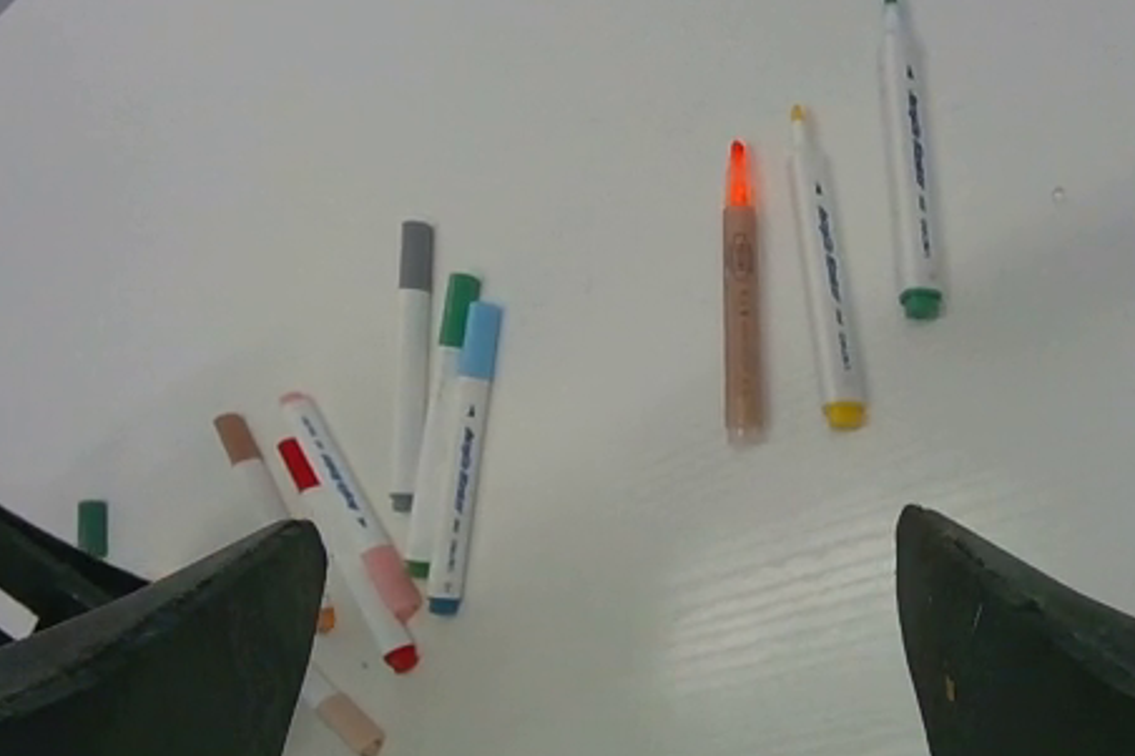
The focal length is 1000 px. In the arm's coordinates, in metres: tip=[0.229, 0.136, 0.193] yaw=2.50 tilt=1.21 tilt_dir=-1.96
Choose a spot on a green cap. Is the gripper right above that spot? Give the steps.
Green cap: at (460, 287)
Going straight down, the gripper lands at: (949, 601)
Offset right in the picture ≈ -0.178 m
Offset up in the picture ≈ 0.133 m
Picture right, in the arm's axes = (cos(yaw), sin(yaw)) = (cos(2.50), sin(2.50)) = (-0.801, 0.598)
Picture up, in the arm's axes = (-sin(yaw), cos(yaw)) = (-0.598, -0.801)
Move = offset right × picture right + offset up × picture up = -0.178 × (-0.801, 0.598) + 0.133 × (-0.598, -0.801) = (0.063, -0.213) m
Target = tip + move = (0.229, 0.136) + (0.063, -0.213) = (0.292, -0.077) m
Length of the move = √(0.063² + (-0.213)²) = 0.222 m
Lined up (within 0.02 m)? 0.222 ≥ 0.02, so no
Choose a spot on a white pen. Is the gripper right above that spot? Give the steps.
White pen: at (912, 187)
Going straight down, the gripper lands at: (949, 601)
Offset right in the picture ≈ 0.005 m, after correcting for the viewing angle (in raw pixels, the point is left of the landing spot)
Offset up in the picture ≈ 0.126 m
Picture right, in the arm's axes = (cos(yaw), sin(yaw)) = (cos(2.50), sin(2.50)) = (-0.801, 0.598)
Picture up, in the arm's axes = (-sin(yaw), cos(yaw)) = (-0.598, -0.801)
Move = offset right × picture right + offset up × picture up = 0.005 × (-0.801, 0.598) + 0.126 × (-0.598, -0.801) = (-0.079, -0.098) m
Target = tip + move = (0.229, 0.136) + (-0.079, -0.098) = (0.150, 0.038) m
Length of the move = √((-0.079)² + (-0.098)²) = 0.126 m
Lined up (within 0.02 m)? 0.126 ≥ 0.02, so no
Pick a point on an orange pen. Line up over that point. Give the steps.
Orange pen: at (744, 345)
Going straight down, the gripper lands at: (949, 601)
Offset right in the picture ≈ -0.056 m
Offset up in the picture ≈ 0.087 m
Picture right, in the arm's axes = (cos(yaw), sin(yaw)) = (cos(2.50), sin(2.50)) = (-0.801, 0.598)
Picture up, in the arm's axes = (-sin(yaw), cos(yaw)) = (-0.598, -0.801)
Move = offset right × picture right + offset up × picture up = -0.056 × (-0.801, 0.598) + 0.087 × (-0.598, -0.801) = (-0.007, -0.103) m
Target = tip + move = (0.229, 0.136) + (-0.007, -0.103) = (0.222, 0.033) m
Length of the move = √((-0.007)² + (-0.103)²) = 0.103 m
Lined up before the move (within 0.02 m)? 0.103 ≥ 0.02, so no
